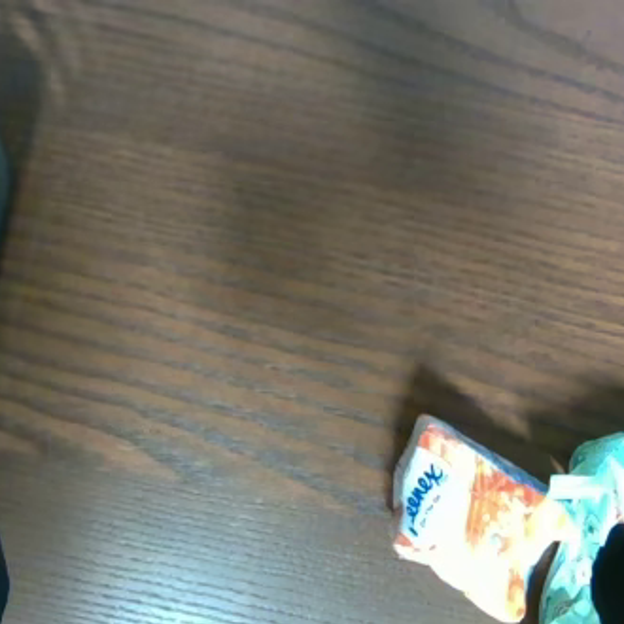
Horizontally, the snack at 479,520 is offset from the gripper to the right.
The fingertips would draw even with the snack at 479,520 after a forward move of ten centimetres.
